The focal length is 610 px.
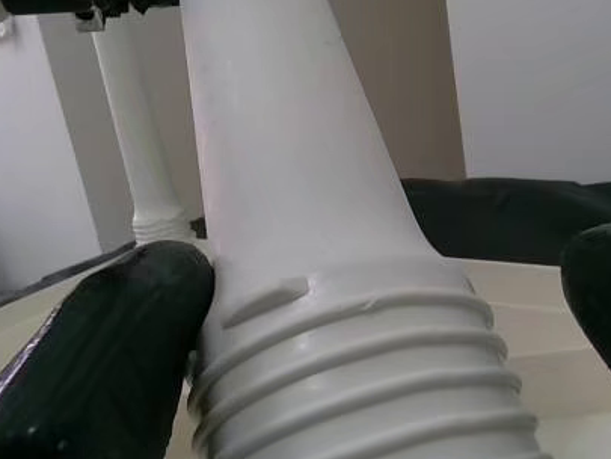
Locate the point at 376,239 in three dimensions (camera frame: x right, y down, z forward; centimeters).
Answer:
(1.0, 0.1, 8.8)

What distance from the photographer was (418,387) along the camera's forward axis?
0.071m

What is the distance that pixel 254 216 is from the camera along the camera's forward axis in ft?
0.307

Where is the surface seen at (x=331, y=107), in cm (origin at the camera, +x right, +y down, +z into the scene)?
(0.4, -2.1, 10.3)

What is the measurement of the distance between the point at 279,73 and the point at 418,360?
0.057 meters

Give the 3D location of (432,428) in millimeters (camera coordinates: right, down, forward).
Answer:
(14, 22, 69)

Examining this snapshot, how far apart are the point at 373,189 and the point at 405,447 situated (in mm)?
41

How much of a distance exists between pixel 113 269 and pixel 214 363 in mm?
18

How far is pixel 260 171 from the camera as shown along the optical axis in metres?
0.097

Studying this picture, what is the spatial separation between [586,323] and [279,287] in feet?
0.152

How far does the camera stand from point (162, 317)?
0.254ft

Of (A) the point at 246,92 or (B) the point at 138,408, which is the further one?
(A) the point at 246,92

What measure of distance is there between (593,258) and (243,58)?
6.8cm

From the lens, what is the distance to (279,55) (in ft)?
0.358

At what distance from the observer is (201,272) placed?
0.089 m

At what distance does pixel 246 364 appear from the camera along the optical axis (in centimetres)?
7.7

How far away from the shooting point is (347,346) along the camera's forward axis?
0.074 metres

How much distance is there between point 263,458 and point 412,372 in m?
0.020

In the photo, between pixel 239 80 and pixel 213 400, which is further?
pixel 239 80

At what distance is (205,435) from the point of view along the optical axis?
0.253ft
